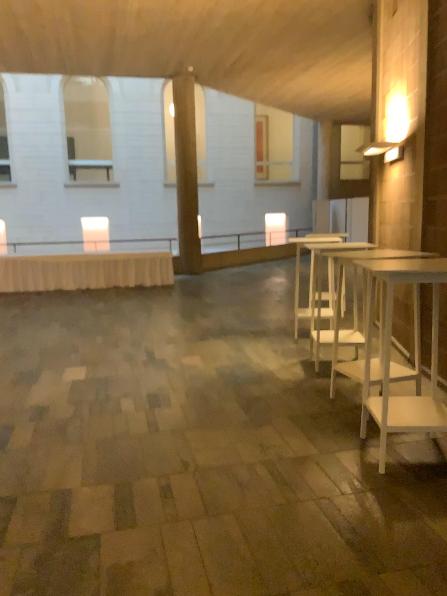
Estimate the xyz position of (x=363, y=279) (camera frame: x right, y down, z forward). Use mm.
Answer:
(926, -79, 3297)

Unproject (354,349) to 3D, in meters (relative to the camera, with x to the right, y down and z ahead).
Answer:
(1.03, 0.45, 3.93)

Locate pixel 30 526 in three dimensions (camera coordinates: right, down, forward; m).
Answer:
(-0.94, 1.14, 2.44)

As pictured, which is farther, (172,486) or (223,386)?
(223,386)

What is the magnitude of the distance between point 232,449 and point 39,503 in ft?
3.83

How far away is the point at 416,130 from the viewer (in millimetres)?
4461

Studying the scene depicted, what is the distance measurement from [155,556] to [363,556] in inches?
35.6

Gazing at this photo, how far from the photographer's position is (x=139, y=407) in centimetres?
390

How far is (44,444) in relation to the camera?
3.29 m

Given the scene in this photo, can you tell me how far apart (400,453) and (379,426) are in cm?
29

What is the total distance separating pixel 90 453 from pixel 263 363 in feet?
7.19

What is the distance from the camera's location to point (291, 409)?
380 centimetres

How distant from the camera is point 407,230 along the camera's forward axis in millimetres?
4684

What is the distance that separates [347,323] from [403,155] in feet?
5.79

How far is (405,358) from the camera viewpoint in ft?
12.5

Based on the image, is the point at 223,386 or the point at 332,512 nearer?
the point at 332,512

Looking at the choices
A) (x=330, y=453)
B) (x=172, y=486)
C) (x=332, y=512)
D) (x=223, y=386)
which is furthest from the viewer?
(x=223, y=386)

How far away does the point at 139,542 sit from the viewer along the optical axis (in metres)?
2.31

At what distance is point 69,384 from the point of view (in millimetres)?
4422

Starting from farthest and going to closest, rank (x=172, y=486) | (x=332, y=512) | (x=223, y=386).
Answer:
(x=223, y=386) > (x=172, y=486) > (x=332, y=512)

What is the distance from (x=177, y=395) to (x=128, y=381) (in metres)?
0.58

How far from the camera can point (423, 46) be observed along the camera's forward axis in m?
4.26

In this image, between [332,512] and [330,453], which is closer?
[332,512]
